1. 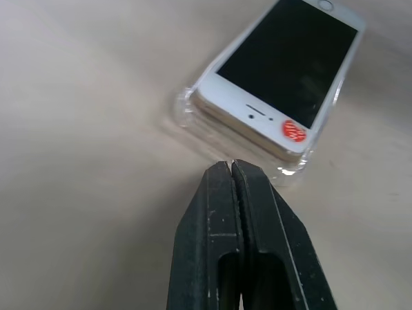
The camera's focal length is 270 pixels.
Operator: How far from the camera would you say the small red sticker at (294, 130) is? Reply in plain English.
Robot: Roughly 11.4 cm from the viewpoint.
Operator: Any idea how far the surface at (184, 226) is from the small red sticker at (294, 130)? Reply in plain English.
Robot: Close to 7.0 cm.
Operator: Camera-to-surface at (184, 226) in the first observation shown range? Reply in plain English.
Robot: It's roughly 6.5 cm from the lens.
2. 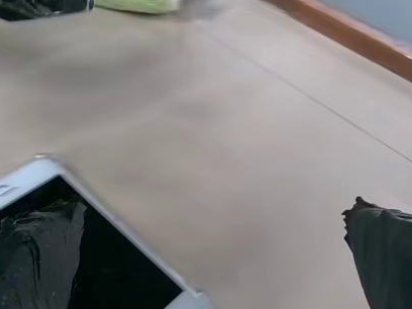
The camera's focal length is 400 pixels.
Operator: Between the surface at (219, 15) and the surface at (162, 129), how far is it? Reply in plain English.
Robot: ~14.3 cm
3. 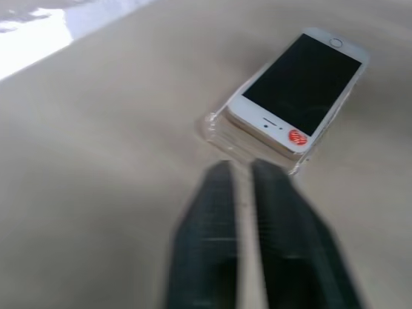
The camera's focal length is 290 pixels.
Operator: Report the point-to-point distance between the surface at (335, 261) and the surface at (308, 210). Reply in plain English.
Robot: About 1.3 cm.
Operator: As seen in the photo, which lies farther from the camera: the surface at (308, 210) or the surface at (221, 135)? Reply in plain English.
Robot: The surface at (221, 135), by depth.
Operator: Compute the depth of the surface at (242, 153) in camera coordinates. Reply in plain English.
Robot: 15.8 cm from the camera.
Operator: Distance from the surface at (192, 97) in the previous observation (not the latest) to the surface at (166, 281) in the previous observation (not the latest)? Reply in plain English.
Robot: I'd say 12.1 cm.
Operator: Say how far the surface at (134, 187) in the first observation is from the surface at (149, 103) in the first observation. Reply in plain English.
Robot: The distance is about 3.8 cm.
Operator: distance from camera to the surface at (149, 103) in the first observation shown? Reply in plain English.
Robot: 11.6 cm or so.
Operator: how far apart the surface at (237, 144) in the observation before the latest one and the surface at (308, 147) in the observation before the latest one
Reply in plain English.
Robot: ~4.1 cm
